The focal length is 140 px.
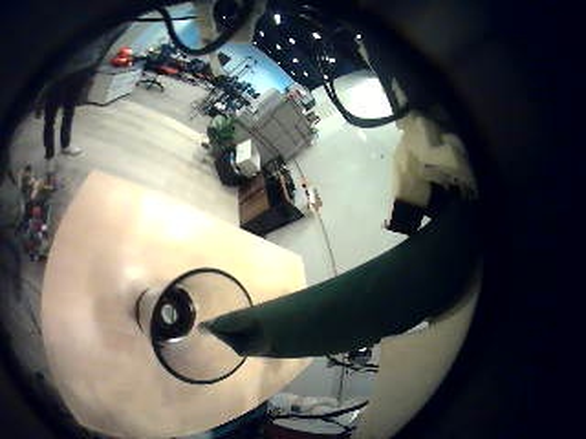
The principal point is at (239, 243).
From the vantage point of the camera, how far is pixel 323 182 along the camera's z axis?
1.418m

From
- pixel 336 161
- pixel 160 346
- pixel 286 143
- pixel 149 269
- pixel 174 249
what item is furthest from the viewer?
pixel 286 143

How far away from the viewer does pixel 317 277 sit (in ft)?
4.026

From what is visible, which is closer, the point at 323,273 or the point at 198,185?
the point at 323,273

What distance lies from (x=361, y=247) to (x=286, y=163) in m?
1.688

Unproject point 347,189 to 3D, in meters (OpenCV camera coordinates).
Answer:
(1.173, -0.587, 1.176)

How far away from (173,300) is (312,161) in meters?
2.176

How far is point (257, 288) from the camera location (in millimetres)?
536

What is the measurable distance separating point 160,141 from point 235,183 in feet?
3.748

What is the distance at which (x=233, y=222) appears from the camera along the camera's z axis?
169.1 centimetres

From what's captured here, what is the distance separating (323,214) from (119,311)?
170.2 cm

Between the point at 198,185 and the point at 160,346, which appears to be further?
the point at 198,185

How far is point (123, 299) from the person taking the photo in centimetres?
23.2

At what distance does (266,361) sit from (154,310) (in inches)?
22.37

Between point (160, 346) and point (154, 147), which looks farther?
point (154, 147)

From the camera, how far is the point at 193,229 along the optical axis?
0.424 m

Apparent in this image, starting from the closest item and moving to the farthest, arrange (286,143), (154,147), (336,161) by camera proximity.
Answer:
(154,147)
(336,161)
(286,143)

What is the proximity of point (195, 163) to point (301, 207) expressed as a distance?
138.8 centimetres

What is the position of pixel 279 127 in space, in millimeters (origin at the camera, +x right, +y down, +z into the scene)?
(539, -1548, 1425)

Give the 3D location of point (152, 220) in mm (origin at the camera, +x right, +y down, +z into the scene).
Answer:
(-237, -64, 340)

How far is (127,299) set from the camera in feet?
0.780

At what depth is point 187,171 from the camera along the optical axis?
1429 mm

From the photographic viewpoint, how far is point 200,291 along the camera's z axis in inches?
7.96
